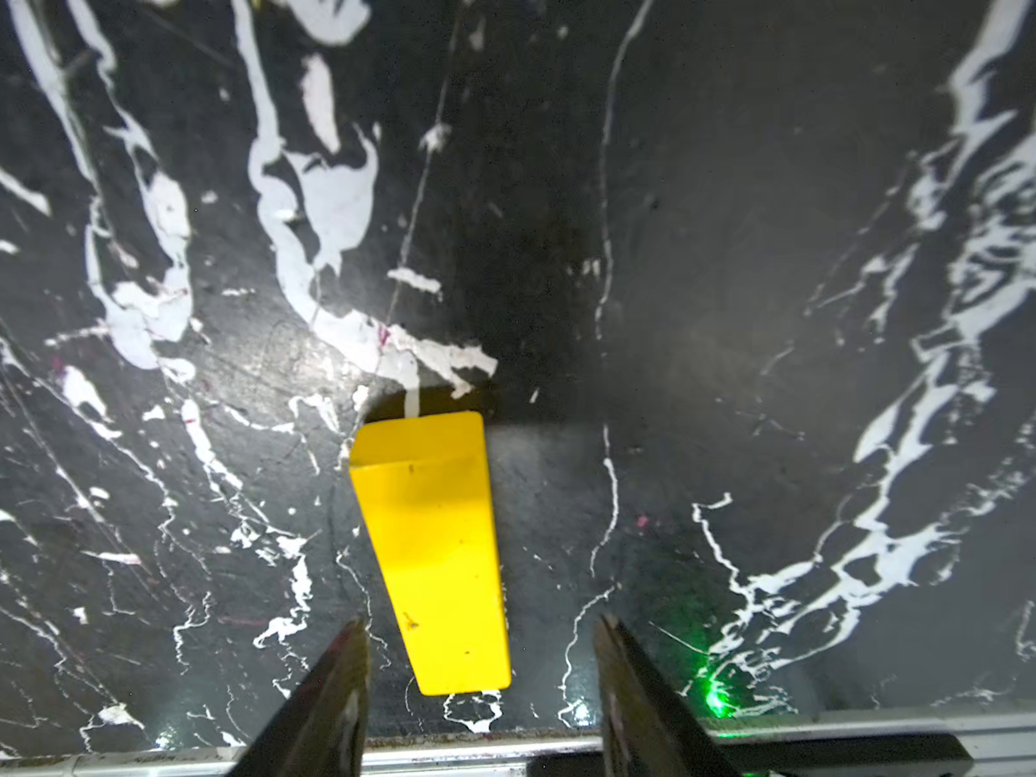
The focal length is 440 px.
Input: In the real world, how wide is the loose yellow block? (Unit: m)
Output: 0.03
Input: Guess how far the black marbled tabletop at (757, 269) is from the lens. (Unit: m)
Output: 0.09
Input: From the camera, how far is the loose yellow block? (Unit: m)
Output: 0.10
